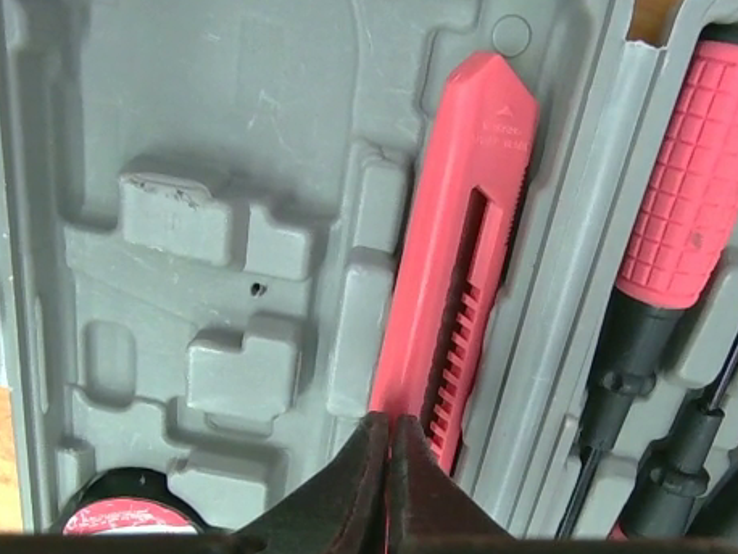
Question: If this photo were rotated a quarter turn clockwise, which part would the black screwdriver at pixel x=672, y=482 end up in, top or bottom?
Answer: Bottom.

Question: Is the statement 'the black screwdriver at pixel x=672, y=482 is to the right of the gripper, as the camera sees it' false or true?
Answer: True.

